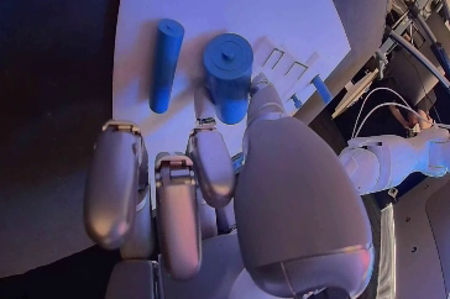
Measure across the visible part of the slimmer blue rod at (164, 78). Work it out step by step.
True span ≈ 5.0 cm
Edges: (160, 113), (171, 20)
Span in pixels = √((171 − 160)² + (113 − 20)²) = 94 px
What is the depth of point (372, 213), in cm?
203.5
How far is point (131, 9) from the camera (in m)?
0.062
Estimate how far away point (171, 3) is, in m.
0.073
